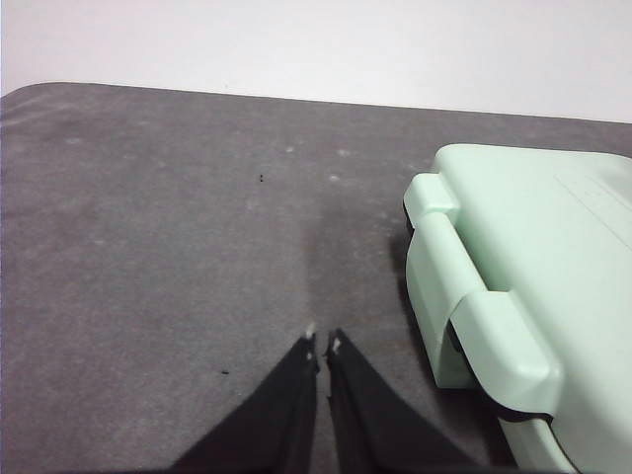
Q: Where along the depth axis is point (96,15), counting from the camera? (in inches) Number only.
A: 24
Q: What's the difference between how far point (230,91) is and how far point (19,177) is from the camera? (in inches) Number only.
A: 10
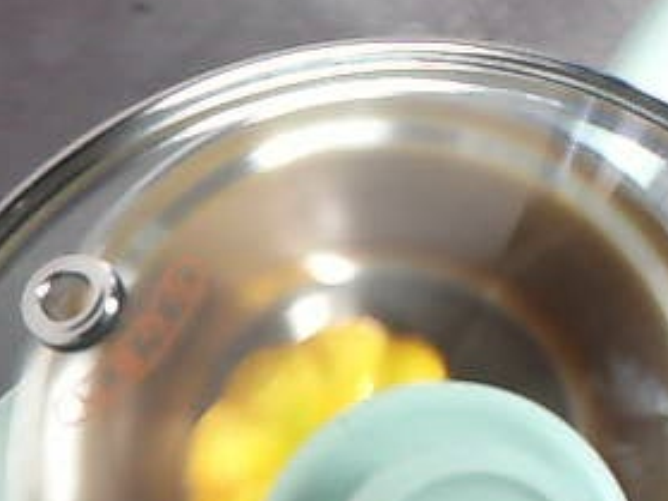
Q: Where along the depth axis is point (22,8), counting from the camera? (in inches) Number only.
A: 16
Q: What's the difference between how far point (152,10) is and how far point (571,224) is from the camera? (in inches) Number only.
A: 10
